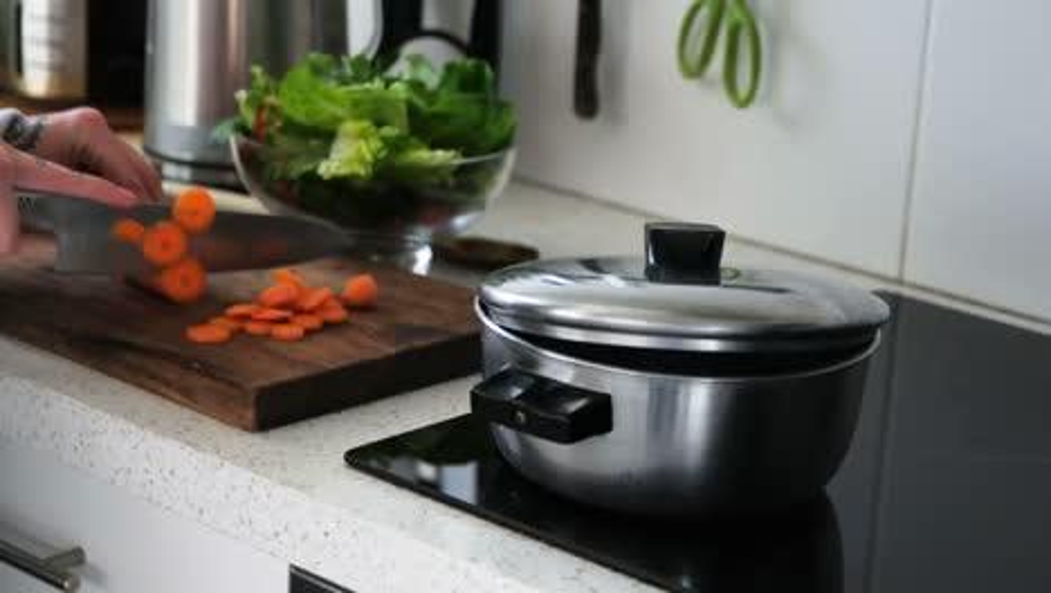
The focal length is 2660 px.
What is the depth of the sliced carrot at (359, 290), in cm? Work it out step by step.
Edge pixels: (341, 292), (378, 291)
Actual size ≈ 2.4 cm
Apparent size = √((378 − 341)² + (292 − 291)²) = 37 px
Depth = focal length × actual size ÷ apparent size = 2660 × 2.4 ÷ 37 = 172.5 cm
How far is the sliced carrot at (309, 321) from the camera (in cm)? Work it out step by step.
Edge pixels: (291, 320), (324, 322)
Actual size ≈ 2.1 cm
Apparent size = √((324 − 291)² + (322 − 320)²) = 33 px
Depth = focal length × actual size ÷ apparent size = 2660 × 2.1 ÷ 33 = 169.3 cm
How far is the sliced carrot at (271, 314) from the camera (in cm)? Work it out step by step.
Edge pixels: (253, 313), (291, 316)
Actual size ≈ 2.5 cm
Apparent size = √((291 − 253)² + (316 − 313)²) = 38 px
Depth = focal length × actual size ÷ apparent size = 2660 × 2.5 ÷ 38 = 175.0 cm
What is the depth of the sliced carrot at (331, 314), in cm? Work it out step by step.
Edge pixels: (315, 314), (347, 311)
Actual size ≈ 2.1 cm
Apparent size = √((347 − 315)² + (314 − 311)²) = 32 px
Depth = focal length × actual size ÷ apparent size = 2660 × 2.1 ÷ 32 = 174.6 cm
